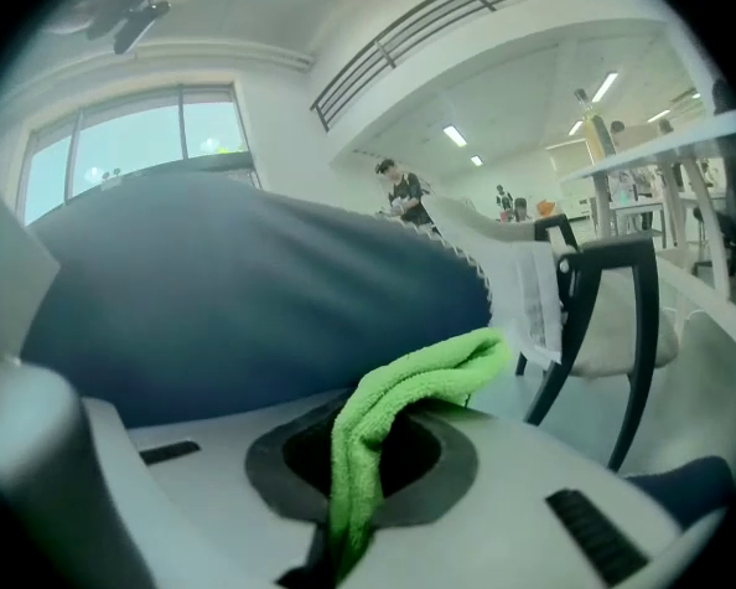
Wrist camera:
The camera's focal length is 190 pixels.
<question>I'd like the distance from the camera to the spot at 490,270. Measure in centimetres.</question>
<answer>It's roughly 27.6 cm from the lens.</answer>
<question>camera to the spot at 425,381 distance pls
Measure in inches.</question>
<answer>3.0 in or so.</answer>
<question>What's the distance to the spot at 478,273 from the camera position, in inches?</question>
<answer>Maybe 5.0 in.</answer>
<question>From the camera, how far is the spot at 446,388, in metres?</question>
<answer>Around 0.076 m.</answer>
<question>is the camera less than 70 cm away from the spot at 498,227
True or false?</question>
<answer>true</answer>
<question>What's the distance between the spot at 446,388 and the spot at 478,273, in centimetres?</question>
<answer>About 9.2 cm apart.</answer>
